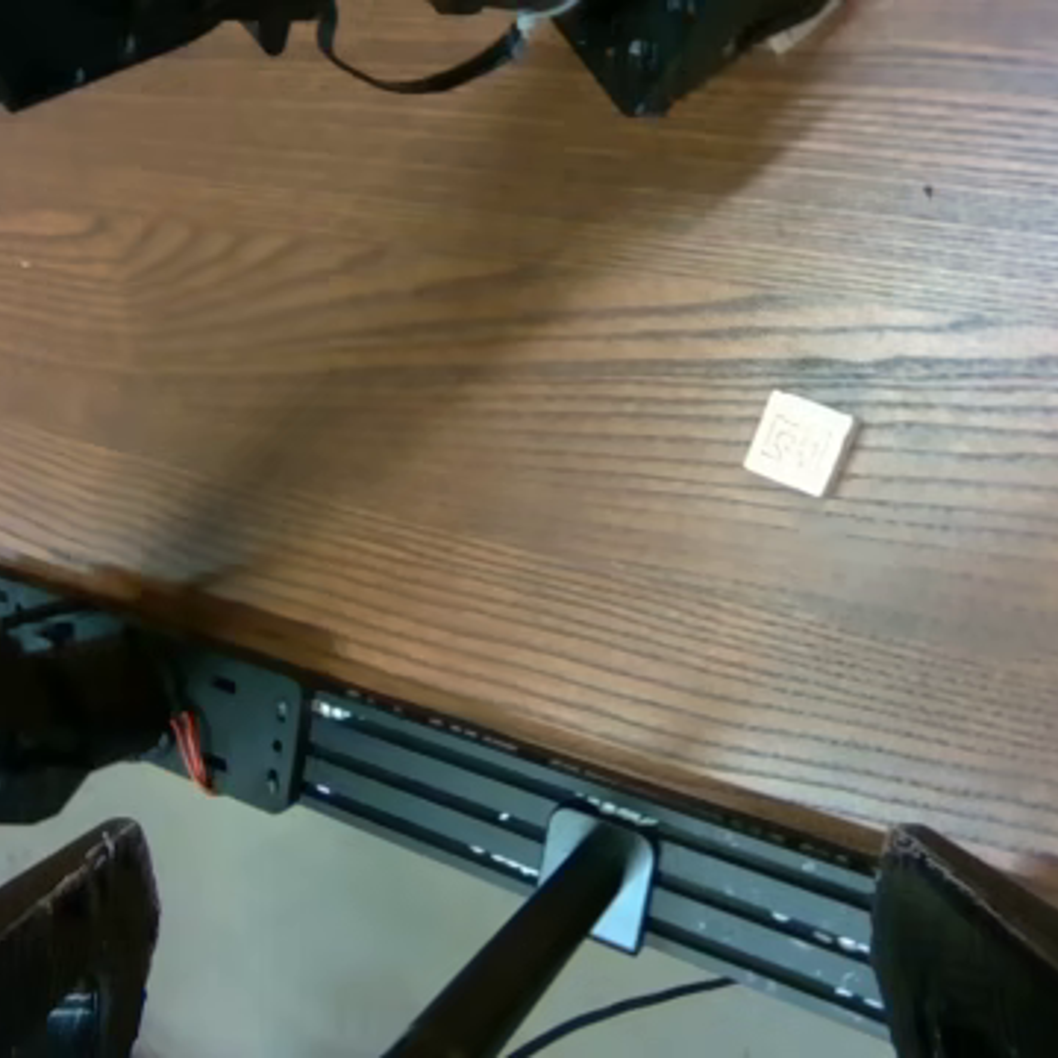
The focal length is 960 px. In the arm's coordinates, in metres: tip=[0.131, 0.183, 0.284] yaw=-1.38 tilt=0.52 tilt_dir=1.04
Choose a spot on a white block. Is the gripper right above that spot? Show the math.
White block: pixel (800, 439)
Going straight down, the gripper lands at: (819, 552)
Error right in the image ≈ -0.005 m
Error up in the image ≈ 0.043 m
Image right, in the arm's axes = (cos(yaw), sin(yaw)) = (cos(-1.38), sin(-1.38)) = (0.190, -0.982)
Image up, in the arm's axes = (-sin(yaw), cos(yaw)) = (0.982, 0.190)
Move = error right × image right + error up × image up = -0.005 × (0.190, -0.982) + 0.043 × (0.982, 0.190) = (0.041, 0.013) m
Target = tip + move = (0.131, 0.183) + (0.041, 0.013) = (0.172, 0.196) m
Distance to move = √(0.041² + 0.013²) = 0.043 m
Lined up (within 0.02 m)? 0.043 ≥ 0.02, so no
